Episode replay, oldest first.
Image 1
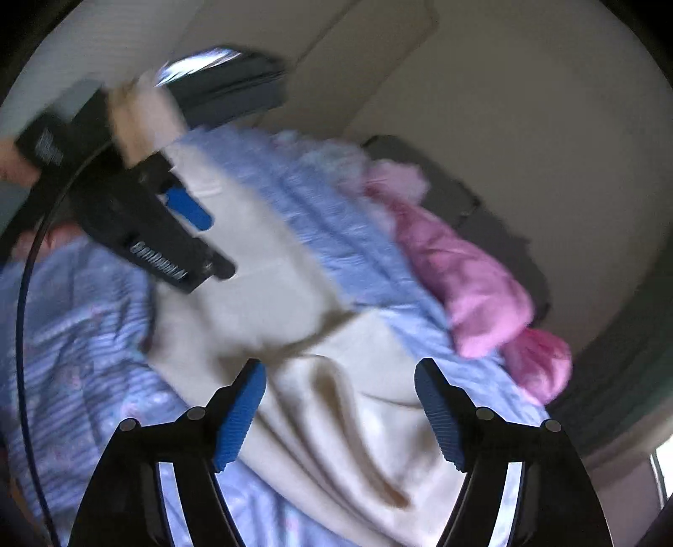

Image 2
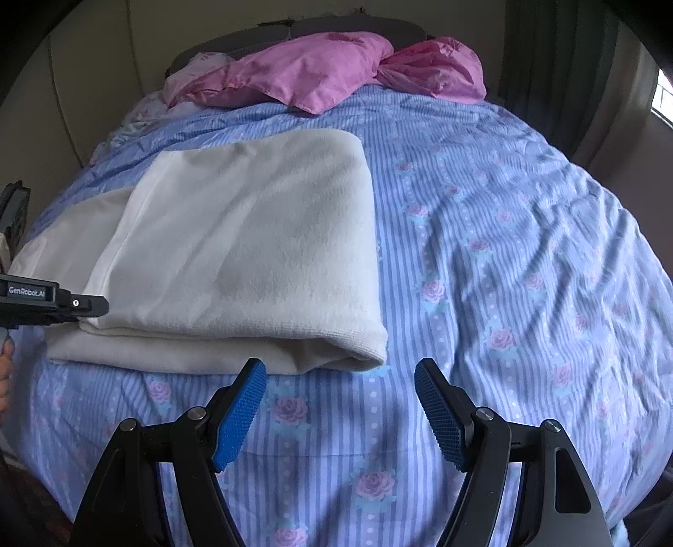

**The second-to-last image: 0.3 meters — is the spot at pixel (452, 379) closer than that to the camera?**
No.

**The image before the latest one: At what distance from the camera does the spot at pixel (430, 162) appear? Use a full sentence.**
Relative to the camera, the spot at pixel (430, 162) sits at a depth of 1.725 meters.

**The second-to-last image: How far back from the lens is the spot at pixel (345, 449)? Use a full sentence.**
Judging by eye, the spot at pixel (345, 449) is 0.201 meters from the camera.

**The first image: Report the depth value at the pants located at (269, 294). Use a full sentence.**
The estimated depth of the pants located at (269, 294) from the camera is 0.299 meters.

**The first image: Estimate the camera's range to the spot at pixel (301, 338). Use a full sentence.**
Seen from the camera, the spot at pixel (301, 338) lies at a depth of 0.284 meters.

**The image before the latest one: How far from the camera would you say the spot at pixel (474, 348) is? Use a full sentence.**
Looking through the camera, the spot at pixel (474, 348) is about 0.525 meters away.

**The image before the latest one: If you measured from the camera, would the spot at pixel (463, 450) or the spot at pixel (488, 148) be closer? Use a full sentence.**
Out of the spot at pixel (463, 450) and the spot at pixel (488, 148), closest to the camera is the spot at pixel (463, 450).

